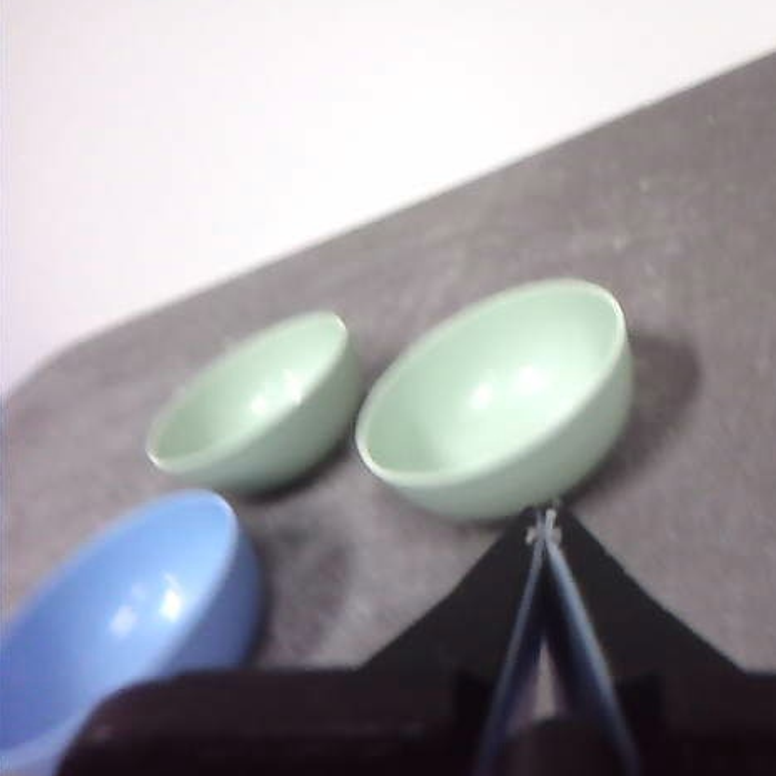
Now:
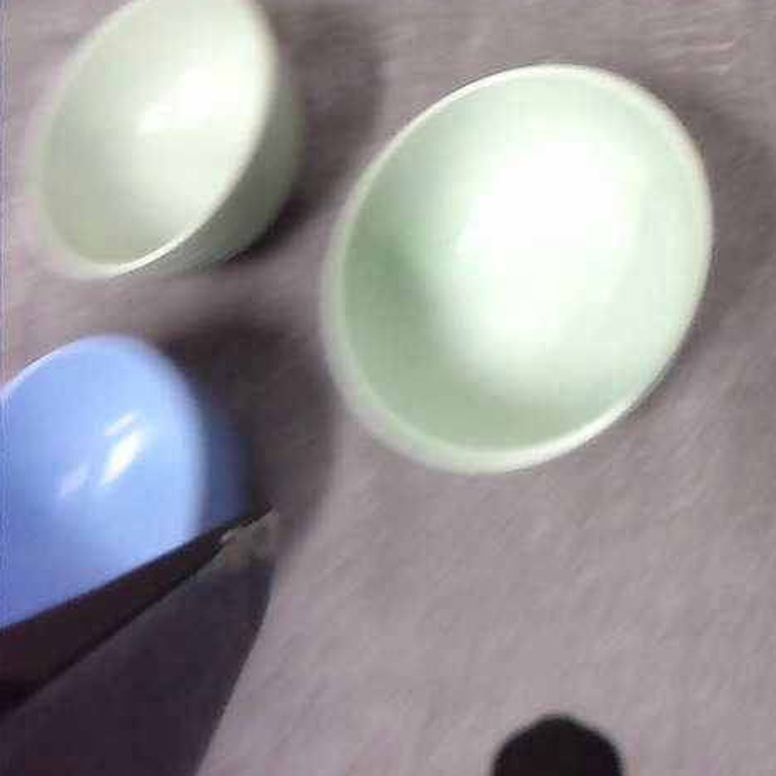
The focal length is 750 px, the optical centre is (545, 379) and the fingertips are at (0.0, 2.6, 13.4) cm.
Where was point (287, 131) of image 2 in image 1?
[346, 385]
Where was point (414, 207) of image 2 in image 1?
[427, 402]
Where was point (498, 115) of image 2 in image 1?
[489, 335]
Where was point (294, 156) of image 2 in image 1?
[346, 408]
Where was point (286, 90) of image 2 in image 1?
[349, 358]
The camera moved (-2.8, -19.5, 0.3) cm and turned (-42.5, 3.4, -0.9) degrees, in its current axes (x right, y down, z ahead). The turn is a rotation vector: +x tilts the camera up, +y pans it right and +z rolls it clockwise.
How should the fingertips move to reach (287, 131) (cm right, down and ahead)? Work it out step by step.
In image 1: (346, 385)
Lens distortion: small
With the camera's turn undone = (346, 385) rotated by (42.5, -3.4, 0.9) degrees = (221, -312)
Disparity in y = -312 - 131 = -443 px
Pixels from centre = -312 - 379 = -691 px
Depth = (focal length · move down - pixels from centre · move ahead) / disparity = (750 · (-19.5) - (-691) · 0.3) / (-443) = (-14625 - (-207.3)) / (-443) = -14417.7 / (-443) = 32.5 cm
Right of the camera = (x - centre x) · depth / focal length = (287 - 545) · 32.5 / 750 = -11.2 cm
Down from the camera = (y - centre y) · depth / focal length = (131 - 379) · 32.5 / 750 = -10.7 cm
From the fingertips = (right, down, depth) - fingertips = (-11.2, -10.7, 32.5) - (0.0, 2.6, 13.4) = (-11.2, -13.3, 19.1) cm
Would closing now pinch that exact spot? no
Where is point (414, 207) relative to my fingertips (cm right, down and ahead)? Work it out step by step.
In image 1: (427, 402)
Lens distortion: small
With the camera's turn undone = (427, 402) rotated by (42.5, -3.4, 0.9) degrees = (338, -276)
Disparity in y = -276 - 207 = -483 px
Pixels from centre = -276 - 379 = -655 px
Depth = (focal length · move down - pixels from centre · move ahead) / disparity = (750 · (-19.5) - (-655) · 0.3) / (-483) = (-14625 - (-196.5)) / (-483) = -14428.5 / (-483) = 29.9 cm
Right of the camera = (x - centre x) · depth / focal length = (414 - 545) · 29.9 / 750 = -5.2 cm
Down from the camera = (y - centre y) · depth / focal length = (207 - 379) · 29.9 / 750 = -6.9 cm
From the fingertips = (right, down, depth) - fingertips = (-5.2, -6.9, 29.9) - (0.0, 2.6, 13.4) = (-5.2, -9.5, 16.5) cm
Would closing now pinch that exact spot? no
